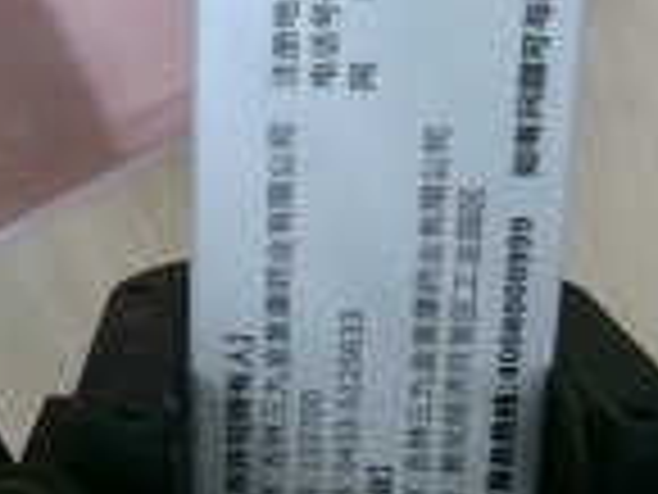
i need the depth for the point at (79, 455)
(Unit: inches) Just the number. 3
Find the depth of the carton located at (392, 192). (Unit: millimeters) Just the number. 82
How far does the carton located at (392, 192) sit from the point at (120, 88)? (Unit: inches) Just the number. 9
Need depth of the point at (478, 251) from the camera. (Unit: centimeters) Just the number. 8
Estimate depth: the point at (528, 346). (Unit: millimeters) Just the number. 86
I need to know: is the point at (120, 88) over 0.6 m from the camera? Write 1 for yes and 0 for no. 0
